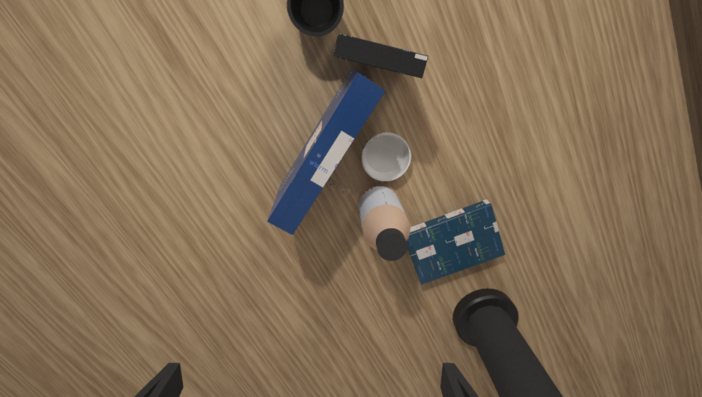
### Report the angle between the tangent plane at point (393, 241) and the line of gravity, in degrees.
90 degrees

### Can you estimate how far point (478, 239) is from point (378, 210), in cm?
17 cm

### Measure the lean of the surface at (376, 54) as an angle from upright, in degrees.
90 degrees

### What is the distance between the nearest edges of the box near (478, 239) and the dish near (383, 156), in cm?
8 cm

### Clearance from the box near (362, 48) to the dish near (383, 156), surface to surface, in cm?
7 cm

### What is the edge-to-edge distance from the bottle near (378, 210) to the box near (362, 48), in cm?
13 cm

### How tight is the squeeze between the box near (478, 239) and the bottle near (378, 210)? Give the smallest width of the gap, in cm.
3 cm

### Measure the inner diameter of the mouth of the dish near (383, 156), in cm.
5 cm

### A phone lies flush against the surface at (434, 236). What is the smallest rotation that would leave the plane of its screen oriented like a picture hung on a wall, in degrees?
90 degrees

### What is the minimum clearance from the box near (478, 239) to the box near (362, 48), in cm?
19 cm

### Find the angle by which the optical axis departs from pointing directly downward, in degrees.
21 degrees

